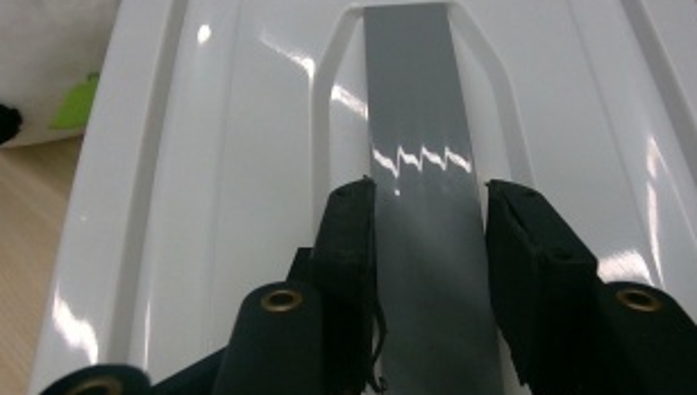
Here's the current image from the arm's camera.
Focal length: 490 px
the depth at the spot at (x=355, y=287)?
Around 7.8 centimetres.
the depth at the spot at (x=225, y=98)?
Around 19.1 centimetres.
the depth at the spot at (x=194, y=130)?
Around 18.8 centimetres.
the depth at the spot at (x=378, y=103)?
Around 16.4 centimetres.
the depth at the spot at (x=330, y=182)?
Around 17.1 centimetres.
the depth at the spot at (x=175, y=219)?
Around 17.5 centimetres.
